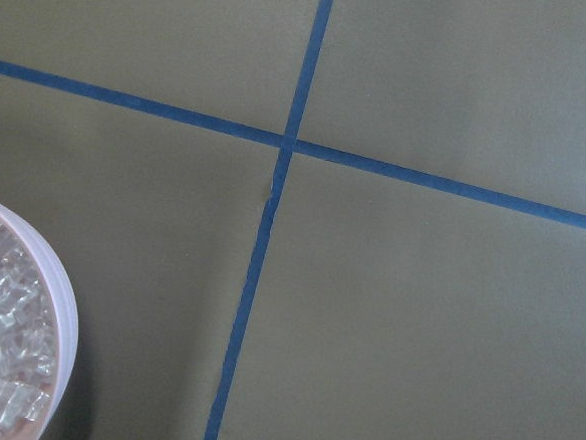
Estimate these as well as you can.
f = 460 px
Query: Distance of point (74, 258) from the lens (inches)?
Result: approximately 13.9 inches
Query: distance from point (327, 362) to point (510, 304) (inches)?
Result: approximately 5.9 inches
Query: What depth does the camera see point (510, 304) at (inches)?
Result: approximately 14.3 inches
Query: Point (345, 176) is how far from the camera (inches)?
Result: approximately 14.1 inches
Query: How far is point (545, 126) from where the picture was taken (inches)?
Result: approximately 14.2 inches
